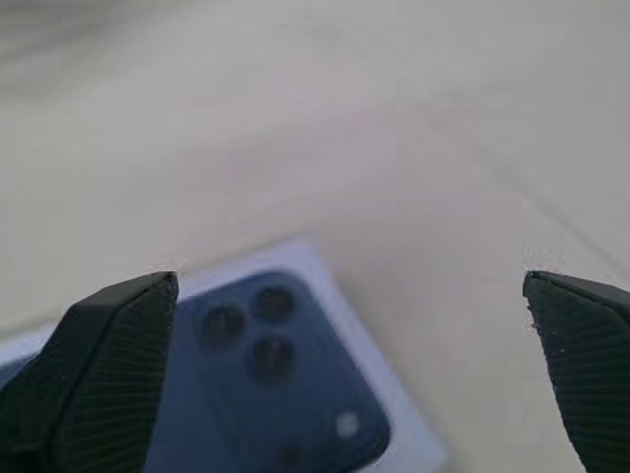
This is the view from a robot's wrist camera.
Depth to point (432, 468), please. Give it in inches. A rough figure will do. Tell me briefly.
Answer:
Point (432, 468) sits about 6 inches away.
Depth to point (108, 459), please. Give it in inches. A rough figure will do. Tell me briefly.
Answer:
Point (108, 459) sits about 3 inches away.
Depth to point (135, 414), please. Give it in inches. A rough figure will do. Tell me briefly.
Answer:
Point (135, 414) sits about 3 inches away.
Depth to point (311, 332), please. Give it in inches. A rough figure will do. Tell me briefly.
Answer:
Point (311, 332) sits about 8 inches away.
